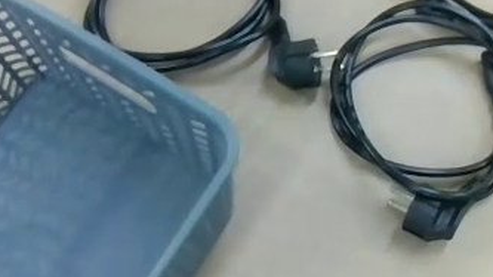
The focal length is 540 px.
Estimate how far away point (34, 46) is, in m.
0.361
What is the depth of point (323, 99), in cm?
40.3
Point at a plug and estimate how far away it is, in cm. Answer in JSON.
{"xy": [434, 219], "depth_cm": 34.5}
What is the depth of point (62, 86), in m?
0.411
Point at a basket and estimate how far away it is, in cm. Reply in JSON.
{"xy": [33, 178], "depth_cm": 39.6}
